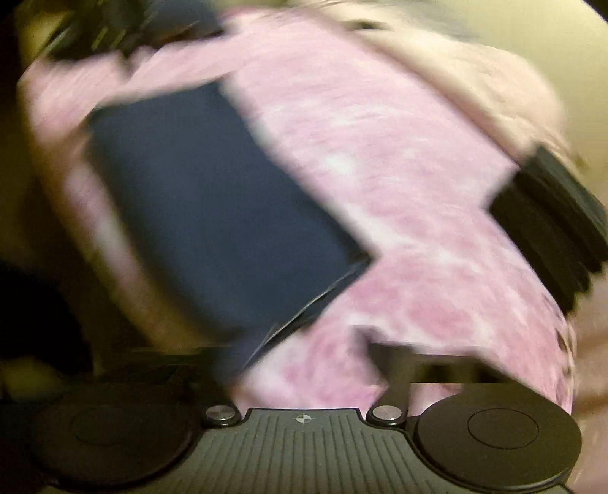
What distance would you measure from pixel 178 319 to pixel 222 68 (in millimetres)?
478

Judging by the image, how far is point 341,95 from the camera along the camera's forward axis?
513 millimetres

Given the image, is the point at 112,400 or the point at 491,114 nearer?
the point at 112,400

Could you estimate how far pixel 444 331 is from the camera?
0.29 m

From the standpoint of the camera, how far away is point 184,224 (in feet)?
0.85

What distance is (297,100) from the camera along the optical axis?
45.0cm

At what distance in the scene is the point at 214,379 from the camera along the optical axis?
70 mm

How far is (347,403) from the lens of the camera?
0.22 m

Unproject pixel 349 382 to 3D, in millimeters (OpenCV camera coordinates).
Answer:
(48, 116, 231)

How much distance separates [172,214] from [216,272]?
0.251 ft

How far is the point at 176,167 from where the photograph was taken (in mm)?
285

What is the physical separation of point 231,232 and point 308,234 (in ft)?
0.27

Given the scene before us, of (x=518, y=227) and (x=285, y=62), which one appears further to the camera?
(x=285, y=62)

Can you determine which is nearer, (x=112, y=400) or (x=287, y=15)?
(x=112, y=400)

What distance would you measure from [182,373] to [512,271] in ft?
1.78

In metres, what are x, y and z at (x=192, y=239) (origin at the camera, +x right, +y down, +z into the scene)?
(-0.098, -0.013, 0.254)

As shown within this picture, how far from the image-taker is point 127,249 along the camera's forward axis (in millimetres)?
234

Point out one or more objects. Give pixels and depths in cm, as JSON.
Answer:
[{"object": "bedspread", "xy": [399, 212], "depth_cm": 37.6}]
